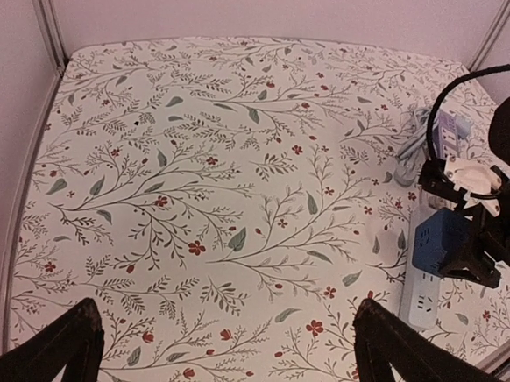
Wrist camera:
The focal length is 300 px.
To shove the white power strip toward the middle of the image, which side of it do you press on, left or right?
1. right
2. left
-> 1.
If the white power strip were nudged away from the picture's centre line, which way would it travel, right or left?
1. left
2. right
-> 2.
